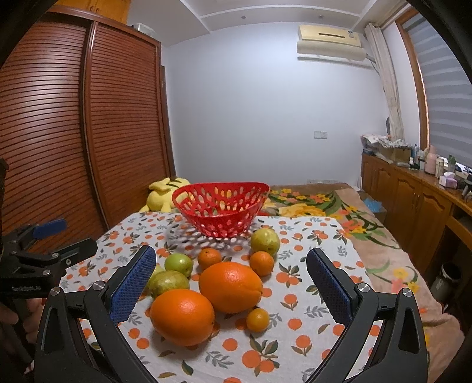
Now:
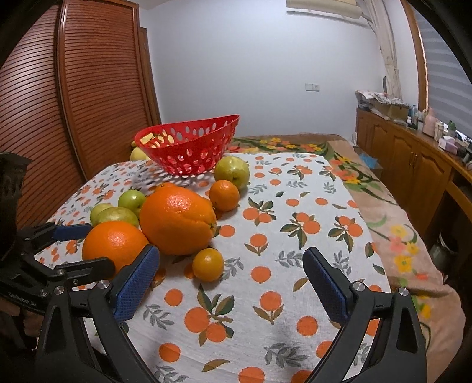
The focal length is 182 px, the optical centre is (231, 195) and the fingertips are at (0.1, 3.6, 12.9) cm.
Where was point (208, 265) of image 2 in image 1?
[260, 320]
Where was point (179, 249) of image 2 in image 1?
[236, 310]
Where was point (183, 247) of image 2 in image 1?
[240, 308]
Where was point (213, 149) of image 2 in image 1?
[248, 219]
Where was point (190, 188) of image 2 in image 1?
[227, 253]
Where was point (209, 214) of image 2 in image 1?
[260, 284]
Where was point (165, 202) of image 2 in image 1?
[229, 277]
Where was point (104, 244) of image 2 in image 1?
[176, 311]
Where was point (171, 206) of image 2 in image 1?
[235, 280]
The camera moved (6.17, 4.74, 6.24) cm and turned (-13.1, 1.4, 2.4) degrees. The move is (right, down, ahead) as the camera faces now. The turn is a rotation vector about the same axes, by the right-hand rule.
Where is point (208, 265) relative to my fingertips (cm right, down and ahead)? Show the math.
Same point in image 1: (260, 320)
Lens distortion: too large to triangulate
Estimated depth ~ 16.8 cm
Right of the camera ~ -2.2 cm
Down from the camera ~ 6.9 cm
Offset = (right, down, depth) - fingertips = (-2.2, 6.9, 16.8) - (0.1, 3.6, 12.9) = (-2.3, 3.3, 3.9) cm
Is that point where the fingertips would close? no
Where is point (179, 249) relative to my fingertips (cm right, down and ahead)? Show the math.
Same point in image 1: (236, 310)
Lens distortion: too large to triangulate
Estimated depth ~ 18.2 cm
Right of the camera ~ -5.5 cm
Down from the camera ~ 5.8 cm
Offset = (right, down, depth) - fingertips = (-5.5, 5.8, 18.2) - (0.1, 3.6, 12.9) = (-5.6, 2.2, 5.3) cm
Is that point where the fingertips would close? no
